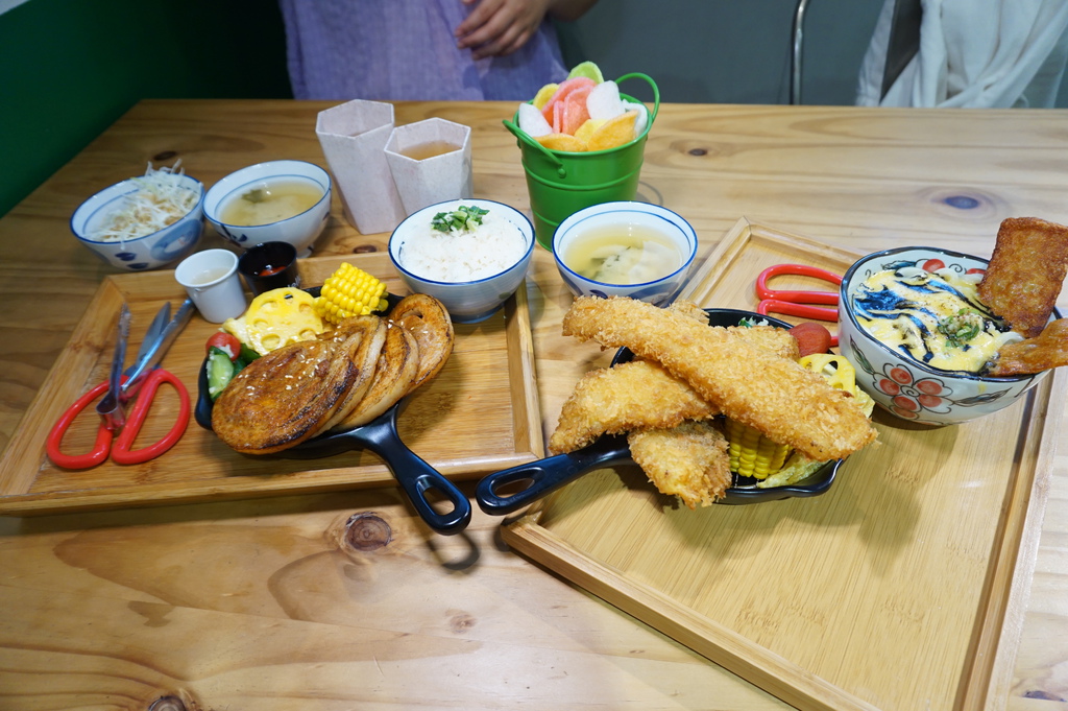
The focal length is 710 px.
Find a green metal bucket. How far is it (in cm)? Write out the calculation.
Location: (580, 173)
Edges: (531, 206), (659, 109)
Span in the image = √((659 - 531)² + (206 - 109)²) = 161 px
True span ≈ 15.6 cm
Depth = focal length × true span / span in the image = 710 × 15.6 / 161 = 68.8 cm
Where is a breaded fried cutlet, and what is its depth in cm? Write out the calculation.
Location: (729, 375)
Edges: (576, 301), (871, 442)
Span in the image = √((871 - 576)² + (442 - 301)²) = 327 px
True span ≈ 22.2 cm
Depth = focal length × true span / span in the image = 710 × 22.2 / 327 = 48.2 cm
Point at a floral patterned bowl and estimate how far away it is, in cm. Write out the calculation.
Location: (911, 373)
Edges: (851, 266), (971, 418)
Span in the image = √((971 - 851)² + (418 - 266)²) = 194 px
True span ≈ 13.3 cm
Depth = focal length × true span / span in the image = 710 × 13.3 / 194 = 48.7 cm
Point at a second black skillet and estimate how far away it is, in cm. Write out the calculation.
Location: (620, 453)
Edges: (476, 489), (841, 459)
Span in the image = √((841 - 476)² + (489 - 459)²) = 366 px
True span ≈ 24.1 cm
Depth = focal length × true span / span in the image = 710 × 24.1 / 366 = 46.8 cm
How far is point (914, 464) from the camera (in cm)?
52.1
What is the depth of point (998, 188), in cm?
78.0
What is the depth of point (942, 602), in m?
0.451
